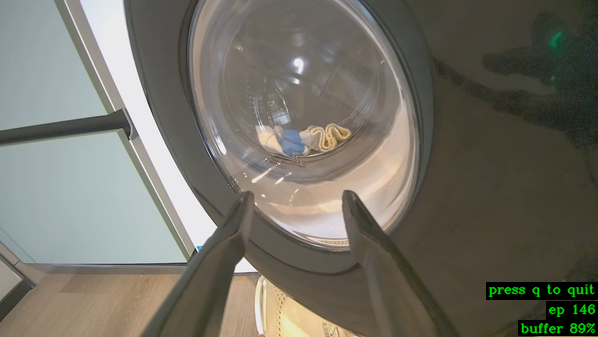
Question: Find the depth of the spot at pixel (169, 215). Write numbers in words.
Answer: fifty-one centimetres

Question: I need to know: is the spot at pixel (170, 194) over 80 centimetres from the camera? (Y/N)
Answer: N

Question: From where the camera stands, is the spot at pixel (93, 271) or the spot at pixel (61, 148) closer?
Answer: the spot at pixel (61, 148)

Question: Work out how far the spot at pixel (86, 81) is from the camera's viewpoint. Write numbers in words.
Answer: thirty-five centimetres

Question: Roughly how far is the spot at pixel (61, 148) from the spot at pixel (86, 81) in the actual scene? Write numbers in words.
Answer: seventeen centimetres

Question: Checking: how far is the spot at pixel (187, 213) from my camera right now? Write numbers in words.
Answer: fifty centimetres

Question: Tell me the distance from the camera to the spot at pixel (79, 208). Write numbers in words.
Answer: fifty centimetres

